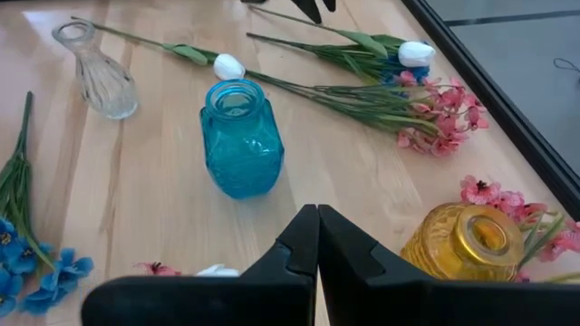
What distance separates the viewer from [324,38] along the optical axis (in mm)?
486

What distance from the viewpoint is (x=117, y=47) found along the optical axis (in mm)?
451

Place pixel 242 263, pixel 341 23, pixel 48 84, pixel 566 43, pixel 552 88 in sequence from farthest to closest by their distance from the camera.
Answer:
1. pixel 566 43
2. pixel 552 88
3. pixel 341 23
4. pixel 48 84
5. pixel 242 263

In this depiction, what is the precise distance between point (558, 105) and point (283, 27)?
198.1 centimetres

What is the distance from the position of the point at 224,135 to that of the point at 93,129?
23.0 centimetres

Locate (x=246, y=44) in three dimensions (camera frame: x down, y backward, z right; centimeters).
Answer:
(-19.2, -46.8, -7.3)

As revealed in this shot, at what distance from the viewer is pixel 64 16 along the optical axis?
19.22 inches

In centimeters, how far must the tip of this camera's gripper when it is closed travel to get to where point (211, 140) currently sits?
15.7

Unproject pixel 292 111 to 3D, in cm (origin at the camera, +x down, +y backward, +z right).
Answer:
(-7.1, -39.3, 0.1)

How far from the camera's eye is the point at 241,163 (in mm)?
245

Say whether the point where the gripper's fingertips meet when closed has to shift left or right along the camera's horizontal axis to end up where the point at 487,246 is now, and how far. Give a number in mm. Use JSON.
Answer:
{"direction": "right", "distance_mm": 126}

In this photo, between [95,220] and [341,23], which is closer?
[95,220]

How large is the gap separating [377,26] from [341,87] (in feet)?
0.64

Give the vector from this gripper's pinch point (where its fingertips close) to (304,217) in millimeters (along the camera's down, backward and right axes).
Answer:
(-2, 19, -7)

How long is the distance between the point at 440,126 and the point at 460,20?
2321mm

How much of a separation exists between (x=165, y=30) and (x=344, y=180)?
0.39 m

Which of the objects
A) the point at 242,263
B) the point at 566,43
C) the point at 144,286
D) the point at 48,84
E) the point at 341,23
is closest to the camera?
the point at 144,286

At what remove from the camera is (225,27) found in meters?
0.49

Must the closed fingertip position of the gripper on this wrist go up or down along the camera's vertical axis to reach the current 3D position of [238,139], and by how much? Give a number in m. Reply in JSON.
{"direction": "up", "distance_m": 0.039}

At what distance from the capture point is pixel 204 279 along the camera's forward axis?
1.39 inches

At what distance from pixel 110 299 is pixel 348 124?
0.37 metres

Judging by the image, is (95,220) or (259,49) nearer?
(95,220)

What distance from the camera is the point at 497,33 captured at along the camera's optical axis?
2.06 meters

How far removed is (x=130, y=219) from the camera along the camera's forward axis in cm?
30.0

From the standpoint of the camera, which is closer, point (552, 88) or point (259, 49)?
point (259, 49)

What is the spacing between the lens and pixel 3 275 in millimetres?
237

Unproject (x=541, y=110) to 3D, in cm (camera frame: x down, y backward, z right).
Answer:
(-30.8, -166.4, 143.7)
